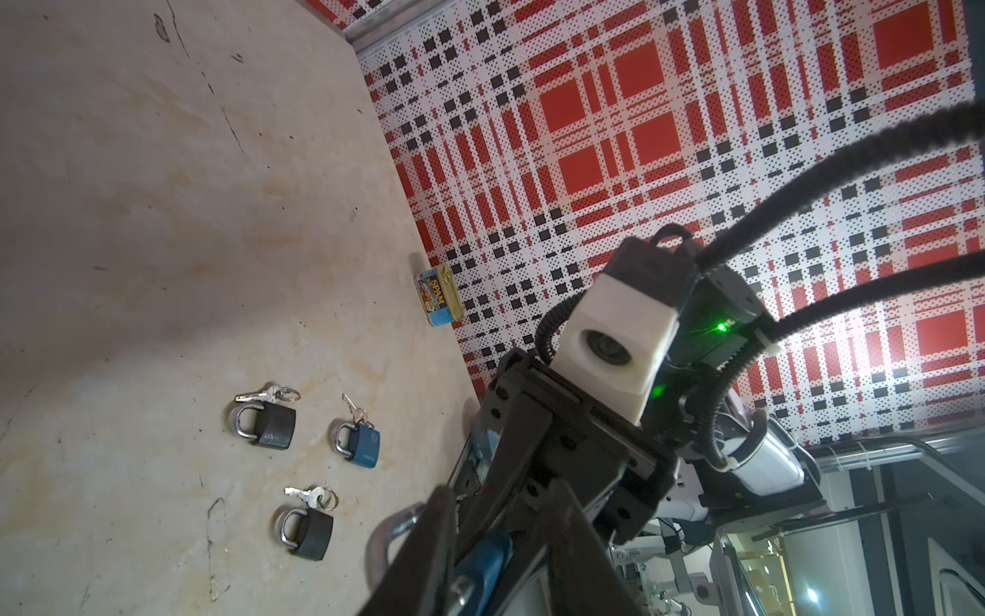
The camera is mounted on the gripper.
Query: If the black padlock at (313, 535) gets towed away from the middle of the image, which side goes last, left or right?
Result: Right.
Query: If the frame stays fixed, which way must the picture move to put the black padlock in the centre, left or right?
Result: Right.
